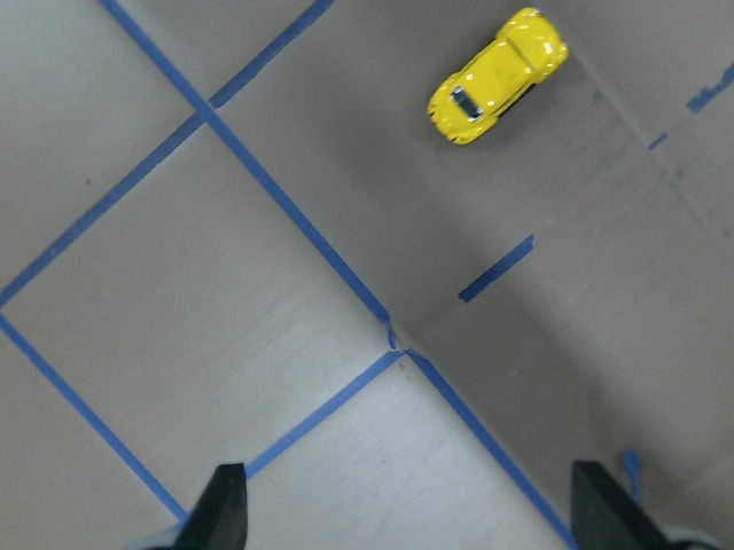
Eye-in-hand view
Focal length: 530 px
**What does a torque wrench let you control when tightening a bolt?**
It lets you control how much turning force is applied to the bolt.

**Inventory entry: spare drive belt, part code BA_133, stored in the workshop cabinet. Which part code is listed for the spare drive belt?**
BA_133

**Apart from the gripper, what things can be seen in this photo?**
A yellow toy car and blue tape strips

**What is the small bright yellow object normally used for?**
Playing with, as a toy

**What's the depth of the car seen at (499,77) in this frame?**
The camera is 38 centimeters from the car seen at (499,77).

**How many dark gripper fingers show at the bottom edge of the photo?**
Two gripper fingers show there.

